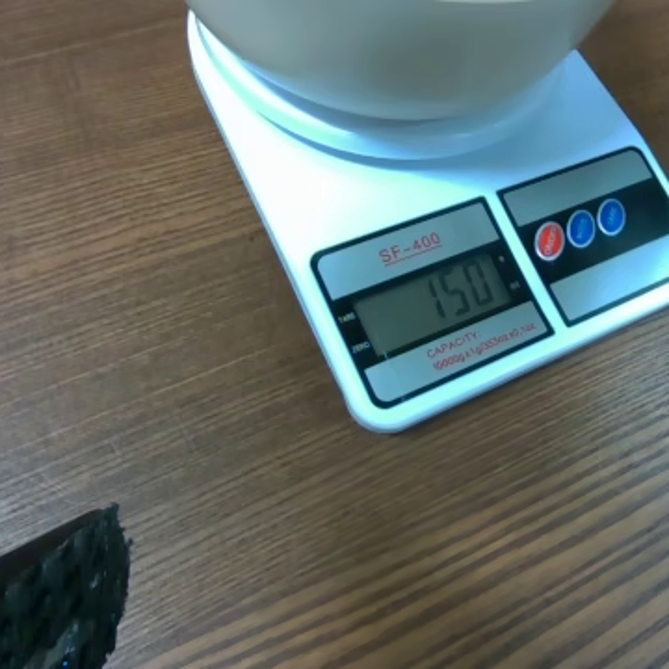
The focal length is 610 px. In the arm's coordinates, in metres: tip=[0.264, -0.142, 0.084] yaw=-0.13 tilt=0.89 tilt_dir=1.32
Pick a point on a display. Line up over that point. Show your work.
Display: pixel (439, 300)
Spot straight below the gripper: (372, 576)
Gap right in the image ~ 0.017 m
Gap up in the image ~ 0.085 m
Image right, in the arm's axes = (cos(yaw), sin(yaw)) = (cos(-0.13), sin(-0.13)) = (0.992, -0.130)
Image up, in the arm's axes = (-sin(yaw), cos(yaw)) = (0.130, 0.992)
Move = gap right * image right + gap up * image up = 0.017 * (0.992, -0.130) + 0.085 * (0.130, 0.992) = (0.028, 0.082) m
Goal = tip + move = (0.264, -0.142) + (0.028, 0.082) = (0.292, -0.060) m
Distance to move = sqrt(0.028**2 + 0.082**2) = 0.087 m
Lined up before moving (within 0.02 m)? 0.087 >= 0.02, so no
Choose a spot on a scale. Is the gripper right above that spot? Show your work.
Scale: pixel (484, 235)
Spot straight below the gripper: (372, 576)
Gap right in the image ~ 0.032 m
Gap up in the image ~ 0.111 m
Image right, in the arm's axes = (cos(yaw), sin(yaw)) = (cos(-0.13), sin(-0.13)) = (0.992, -0.130)
Image up, in the arm's axes = (-sin(yaw), cos(yaw)) = (0.130, 0.992)
Move = gap right * image right + gap up * image up = 0.032 * (0.992, -0.130) + 0.111 * (0.130, 0.992) = (0.046, 0.106) m
Goal = tip + move = (0.264, -0.142) + (0.046, 0.106) = (0.310, -0.036) m
Distance to move = sqrt(0.046**2 + 0.106**2) = 0.116 m
Lined up (within 0.02 m)? 0.116 >= 0.02, so no
